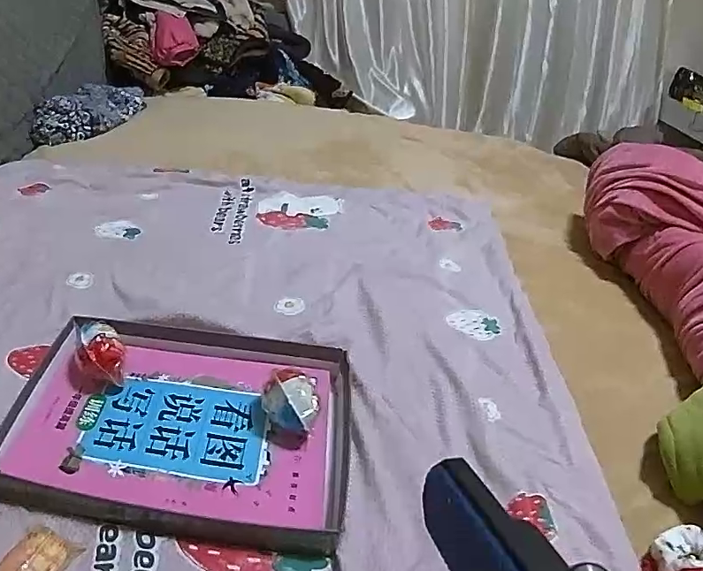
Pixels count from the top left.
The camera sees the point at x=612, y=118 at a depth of 2754 mm.
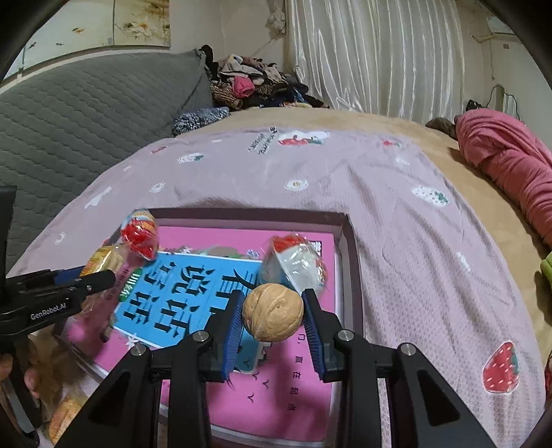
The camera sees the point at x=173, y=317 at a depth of 175 mm.
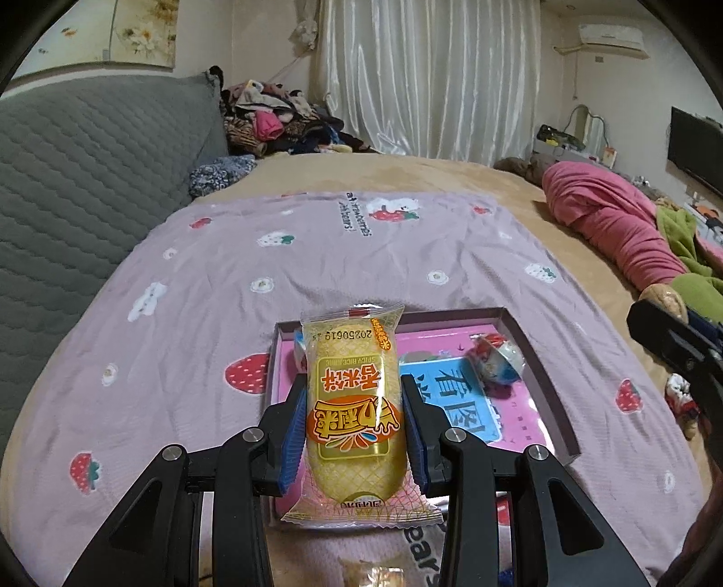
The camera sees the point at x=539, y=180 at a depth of 1137 mm.
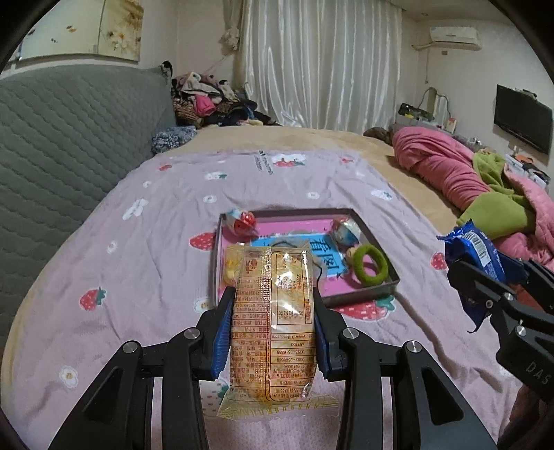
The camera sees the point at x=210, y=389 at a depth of 199 mm.
